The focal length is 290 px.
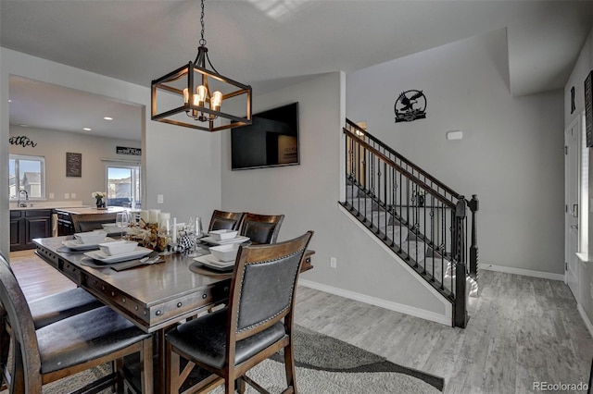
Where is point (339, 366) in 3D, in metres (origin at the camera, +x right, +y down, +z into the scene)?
(0.30, 1.20, 2.03)

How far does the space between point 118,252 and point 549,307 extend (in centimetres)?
405

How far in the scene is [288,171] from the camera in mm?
4031

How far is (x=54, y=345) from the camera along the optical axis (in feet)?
4.17

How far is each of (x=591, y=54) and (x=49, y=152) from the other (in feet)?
29.7

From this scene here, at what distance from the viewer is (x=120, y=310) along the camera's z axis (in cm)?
124

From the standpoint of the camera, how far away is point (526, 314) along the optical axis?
2.86 metres

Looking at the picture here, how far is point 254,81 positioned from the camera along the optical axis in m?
3.80

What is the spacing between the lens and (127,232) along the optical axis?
6.74 ft

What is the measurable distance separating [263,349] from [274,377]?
2.13ft

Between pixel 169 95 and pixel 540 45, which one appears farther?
pixel 169 95

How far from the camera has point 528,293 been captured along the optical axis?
3455 millimetres

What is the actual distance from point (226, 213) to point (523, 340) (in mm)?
2824

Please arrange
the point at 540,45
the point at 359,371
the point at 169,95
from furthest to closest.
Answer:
1. the point at 169,95
2. the point at 540,45
3. the point at 359,371

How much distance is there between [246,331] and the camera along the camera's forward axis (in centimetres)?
131

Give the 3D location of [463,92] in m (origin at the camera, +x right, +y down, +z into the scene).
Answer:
(2.68, -1.68, 4.60)

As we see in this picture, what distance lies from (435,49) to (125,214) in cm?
525

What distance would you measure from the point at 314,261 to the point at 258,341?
239 centimetres

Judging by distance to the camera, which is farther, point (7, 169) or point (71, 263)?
point (7, 169)

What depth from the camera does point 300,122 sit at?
3861 mm

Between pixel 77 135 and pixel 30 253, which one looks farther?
pixel 77 135

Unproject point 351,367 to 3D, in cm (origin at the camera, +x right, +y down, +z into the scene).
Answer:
(39, 120, 202)

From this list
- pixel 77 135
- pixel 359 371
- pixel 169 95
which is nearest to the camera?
pixel 359 371
